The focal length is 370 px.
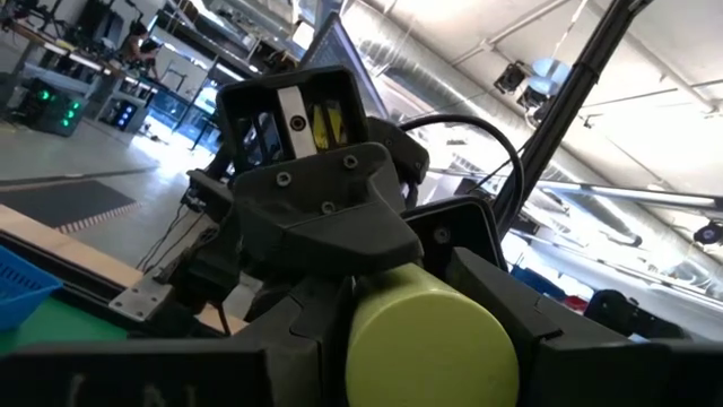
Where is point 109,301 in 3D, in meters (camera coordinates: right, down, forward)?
(-0.357, 0.131, 0.506)

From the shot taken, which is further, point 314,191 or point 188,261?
point 188,261

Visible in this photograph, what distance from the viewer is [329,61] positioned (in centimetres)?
91.3

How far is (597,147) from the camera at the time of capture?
3.889m

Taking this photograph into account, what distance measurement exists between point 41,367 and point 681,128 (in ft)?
13.534

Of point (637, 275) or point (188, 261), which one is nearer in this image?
point (188, 261)

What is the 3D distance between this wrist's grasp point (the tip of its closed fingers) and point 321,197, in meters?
0.046

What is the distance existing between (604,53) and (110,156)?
15.924ft

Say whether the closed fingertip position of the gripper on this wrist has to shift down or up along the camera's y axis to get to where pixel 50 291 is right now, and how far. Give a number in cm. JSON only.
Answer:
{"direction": "down", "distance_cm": 7.5}

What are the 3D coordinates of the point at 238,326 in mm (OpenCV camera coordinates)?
(-232, 220, 674)

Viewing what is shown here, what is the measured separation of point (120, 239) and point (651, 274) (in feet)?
17.544

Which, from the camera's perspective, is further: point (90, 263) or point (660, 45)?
point (660, 45)

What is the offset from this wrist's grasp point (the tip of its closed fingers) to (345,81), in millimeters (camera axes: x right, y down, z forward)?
(-19, -77, 60)

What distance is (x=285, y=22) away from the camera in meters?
4.323

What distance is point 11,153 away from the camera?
2.829 m

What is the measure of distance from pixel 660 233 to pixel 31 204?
18.908ft

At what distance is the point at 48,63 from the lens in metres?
3.711

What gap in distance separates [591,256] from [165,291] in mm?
4945

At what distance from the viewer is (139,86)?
4681 millimetres

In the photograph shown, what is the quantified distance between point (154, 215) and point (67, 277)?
10.169ft

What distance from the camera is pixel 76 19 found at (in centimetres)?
393.9

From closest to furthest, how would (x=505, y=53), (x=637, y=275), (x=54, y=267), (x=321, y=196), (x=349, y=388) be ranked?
(x=349, y=388)
(x=321, y=196)
(x=54, y=267)
(x=505, y=53)
(x=637, y=275)

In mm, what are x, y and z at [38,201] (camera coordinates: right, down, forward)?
(-2155, -35, 2395)

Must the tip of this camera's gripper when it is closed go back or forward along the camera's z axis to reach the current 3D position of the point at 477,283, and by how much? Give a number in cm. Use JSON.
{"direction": "back", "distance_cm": 2.7}

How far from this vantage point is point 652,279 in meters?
4.233

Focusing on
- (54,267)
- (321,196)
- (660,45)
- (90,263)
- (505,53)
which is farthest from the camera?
(505,53)

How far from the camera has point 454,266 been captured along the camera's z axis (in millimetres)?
98
